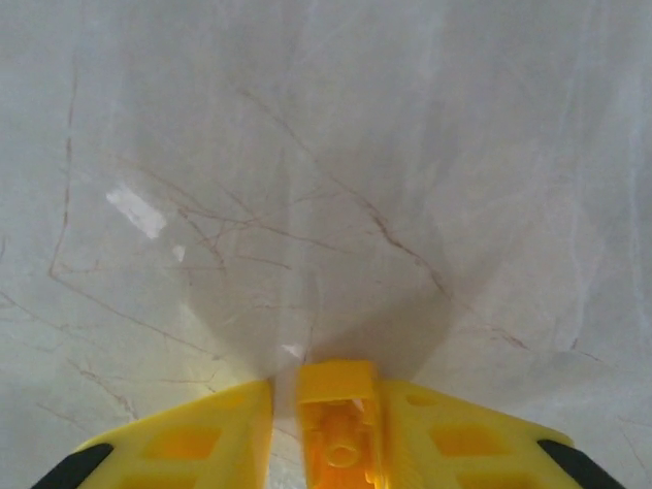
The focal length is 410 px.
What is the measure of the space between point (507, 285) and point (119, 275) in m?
0.078

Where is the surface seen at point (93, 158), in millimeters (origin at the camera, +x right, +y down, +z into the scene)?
(-41, -15, 70)

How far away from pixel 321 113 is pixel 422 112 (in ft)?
0.057

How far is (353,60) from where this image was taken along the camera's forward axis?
0.217 ft

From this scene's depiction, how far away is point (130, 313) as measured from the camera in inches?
3.23

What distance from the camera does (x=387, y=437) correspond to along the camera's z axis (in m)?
0.078

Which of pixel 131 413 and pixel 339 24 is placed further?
pixel 131 413

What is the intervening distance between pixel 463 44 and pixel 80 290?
0.084 metres

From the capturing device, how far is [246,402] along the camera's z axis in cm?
7.6

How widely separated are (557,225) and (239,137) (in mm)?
62

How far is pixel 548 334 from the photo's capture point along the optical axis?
0.088 m

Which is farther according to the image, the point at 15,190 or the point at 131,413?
the point at 131,413

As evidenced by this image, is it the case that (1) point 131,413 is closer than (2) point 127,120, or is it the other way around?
(2) point 127,120

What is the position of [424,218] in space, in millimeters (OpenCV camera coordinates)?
(19, -5, 77)

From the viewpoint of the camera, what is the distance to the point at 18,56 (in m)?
0.064

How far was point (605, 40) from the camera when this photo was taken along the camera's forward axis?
6.7 centimetres

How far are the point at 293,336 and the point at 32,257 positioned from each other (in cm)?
5.3

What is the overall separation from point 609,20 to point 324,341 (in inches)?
3.00

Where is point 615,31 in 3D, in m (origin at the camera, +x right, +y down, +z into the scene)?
(0.047, -0.035, 0.066)

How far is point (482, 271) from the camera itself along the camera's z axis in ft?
0.268

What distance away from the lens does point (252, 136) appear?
0.230ft
